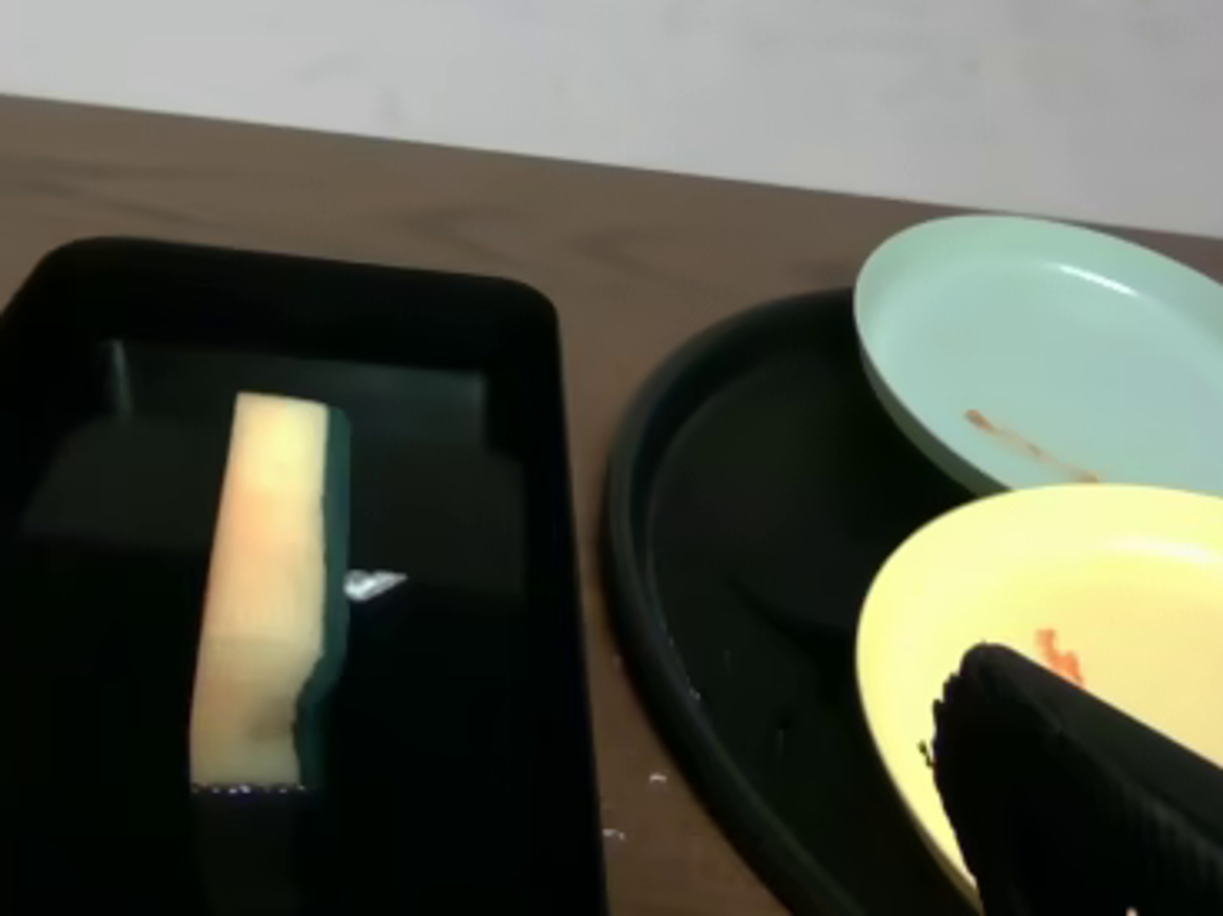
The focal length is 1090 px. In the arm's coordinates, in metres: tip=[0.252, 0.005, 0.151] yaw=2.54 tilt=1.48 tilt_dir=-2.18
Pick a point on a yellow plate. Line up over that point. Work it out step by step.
Yellow plate: pixel (1181, 651)
Spot straight below the gripper: below the picture
Gap right in the picture ≈ 0.223 m
Gap up in the picture ≈ 0.148 m
Picture right, in the arm's axes = (cos(yaw), sin(yaw)) = (cos(2.54), sin(2.54)) = (-0.824, 0.566)
Picture up, in the arm's axes = (-sin(yaw), cos(yaw)) = (-0.566, -0.824)
Move = gap right × picture right + gap up × picture up = 0.223 × (-0.824, 0.566) + 0.148 × (-0.566, -0.824) = (-0.268, 0.004) m
Target = tip + move = (0.252, 0.005) + (-0.268, 0.004) = (-0.016, 0.009) m
Length of the move = √((-0.268)² + 0.004²) = 0.268 m
Lined up to begin with (within 0.02 m)? 0.268 ≥ 0.02, so no
